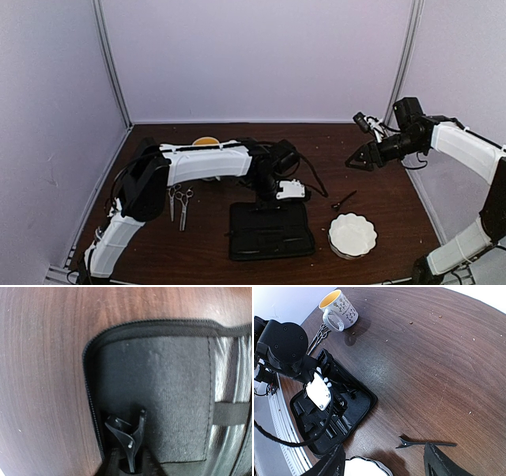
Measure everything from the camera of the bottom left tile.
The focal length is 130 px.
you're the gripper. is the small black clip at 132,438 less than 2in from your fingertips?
Yes.

